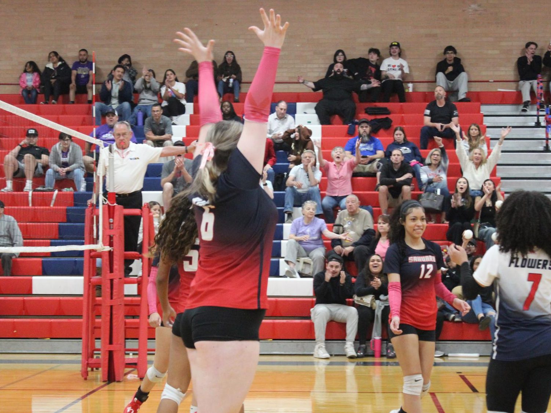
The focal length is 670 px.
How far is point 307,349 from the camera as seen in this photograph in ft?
32.9

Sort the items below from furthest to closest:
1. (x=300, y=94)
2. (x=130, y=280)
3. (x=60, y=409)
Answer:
(x=300, y=94)
(x=130, y=280)
(x=60, y=409)

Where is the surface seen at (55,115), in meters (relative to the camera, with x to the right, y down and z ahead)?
(-5.15, -2.14, 15.71)

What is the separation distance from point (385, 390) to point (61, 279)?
5897 millimetres

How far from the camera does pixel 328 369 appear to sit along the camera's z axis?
348 inches

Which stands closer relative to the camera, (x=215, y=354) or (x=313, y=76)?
(x=215, y=354)

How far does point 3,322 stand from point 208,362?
8.51m

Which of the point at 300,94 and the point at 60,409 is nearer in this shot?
the point at 60,409

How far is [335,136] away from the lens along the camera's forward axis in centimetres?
1448

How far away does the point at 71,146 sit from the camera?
10961 millimetres

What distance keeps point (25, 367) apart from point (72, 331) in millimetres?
1329

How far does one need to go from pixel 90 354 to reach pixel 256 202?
6.11 meters

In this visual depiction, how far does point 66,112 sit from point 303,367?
9815 millimetres

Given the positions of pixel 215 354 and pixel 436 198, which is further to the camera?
pixel 436 198

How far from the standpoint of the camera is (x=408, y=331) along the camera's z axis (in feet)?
17.3

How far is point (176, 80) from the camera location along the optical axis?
16.1 meters

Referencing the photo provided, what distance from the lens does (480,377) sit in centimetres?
824

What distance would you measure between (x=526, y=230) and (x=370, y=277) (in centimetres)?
623

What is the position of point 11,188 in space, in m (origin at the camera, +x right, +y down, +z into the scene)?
(-3.36, -0.23, 8.54)

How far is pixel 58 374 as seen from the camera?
841cm

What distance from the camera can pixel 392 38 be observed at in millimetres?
16836

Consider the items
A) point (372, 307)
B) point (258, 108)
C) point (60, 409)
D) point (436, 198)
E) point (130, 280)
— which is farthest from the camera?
point (436, 198)

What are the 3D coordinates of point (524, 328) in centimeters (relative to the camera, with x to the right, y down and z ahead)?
(138, 68, 369)
